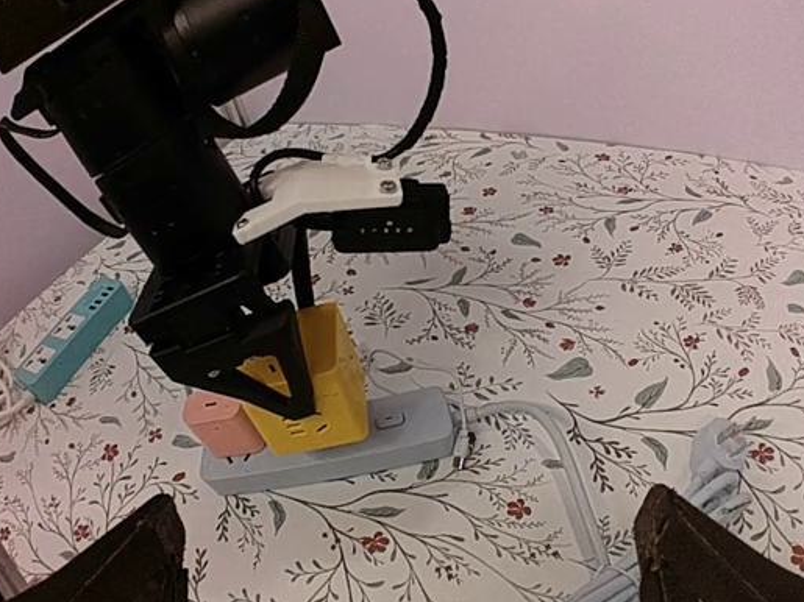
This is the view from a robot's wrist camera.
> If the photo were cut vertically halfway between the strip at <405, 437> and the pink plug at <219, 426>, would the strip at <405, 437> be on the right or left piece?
right
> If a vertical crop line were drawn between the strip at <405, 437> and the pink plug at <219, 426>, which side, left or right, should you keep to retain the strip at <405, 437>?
right
